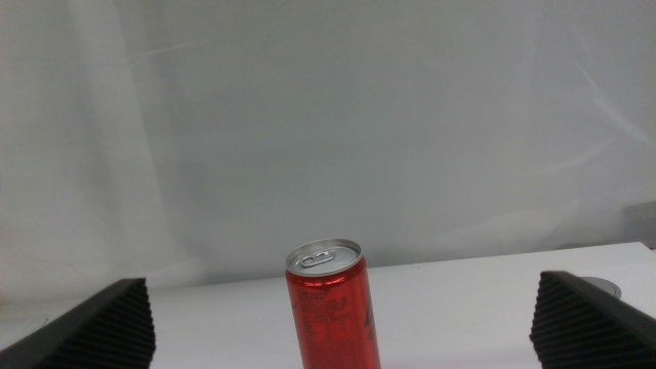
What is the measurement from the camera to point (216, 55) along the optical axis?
547 millimetres

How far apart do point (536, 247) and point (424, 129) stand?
223 millimetres

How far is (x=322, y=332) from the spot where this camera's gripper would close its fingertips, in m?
0.188

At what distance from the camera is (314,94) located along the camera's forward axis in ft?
1.824

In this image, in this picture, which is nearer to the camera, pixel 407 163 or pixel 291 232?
pixel 407 163

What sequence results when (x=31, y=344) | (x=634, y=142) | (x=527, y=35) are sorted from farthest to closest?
(x=634, y=142) > (x=527, y=35) > (x=31, y=344)

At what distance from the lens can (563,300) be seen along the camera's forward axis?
0.344ft

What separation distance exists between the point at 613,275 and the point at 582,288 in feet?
1.591

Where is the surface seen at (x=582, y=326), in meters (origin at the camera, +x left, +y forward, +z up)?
(-0.055, 0.098, -0.029)

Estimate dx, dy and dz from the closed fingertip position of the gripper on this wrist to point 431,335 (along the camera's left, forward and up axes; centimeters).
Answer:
(-9.9, 32.9, -11.1)

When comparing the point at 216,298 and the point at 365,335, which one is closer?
the point at 365,335

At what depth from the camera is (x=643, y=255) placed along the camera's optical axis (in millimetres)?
536

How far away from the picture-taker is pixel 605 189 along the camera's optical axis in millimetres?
587

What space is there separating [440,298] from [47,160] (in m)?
0.513

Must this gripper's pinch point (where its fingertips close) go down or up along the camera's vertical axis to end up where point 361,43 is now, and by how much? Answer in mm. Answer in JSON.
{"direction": "up", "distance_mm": 197}

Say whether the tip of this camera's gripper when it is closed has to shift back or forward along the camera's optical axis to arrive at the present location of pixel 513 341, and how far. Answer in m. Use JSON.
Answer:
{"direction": "forward", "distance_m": 0.303}

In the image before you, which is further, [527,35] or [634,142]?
[634,142]

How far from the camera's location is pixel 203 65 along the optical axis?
0.551 m

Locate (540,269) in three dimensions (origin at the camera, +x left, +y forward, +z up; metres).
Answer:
(-0.256, 0.541, -0.096)

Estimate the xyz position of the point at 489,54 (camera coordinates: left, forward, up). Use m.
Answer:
(-0.194, 0.535, 0.152)

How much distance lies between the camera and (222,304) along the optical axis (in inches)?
22.92

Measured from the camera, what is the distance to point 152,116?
571mm

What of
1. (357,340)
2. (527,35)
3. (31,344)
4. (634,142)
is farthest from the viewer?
(634,142)

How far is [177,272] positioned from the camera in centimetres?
64.6

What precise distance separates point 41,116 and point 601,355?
0.640 meters

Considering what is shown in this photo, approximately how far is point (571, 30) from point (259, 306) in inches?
19.09

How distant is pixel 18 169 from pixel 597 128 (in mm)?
727
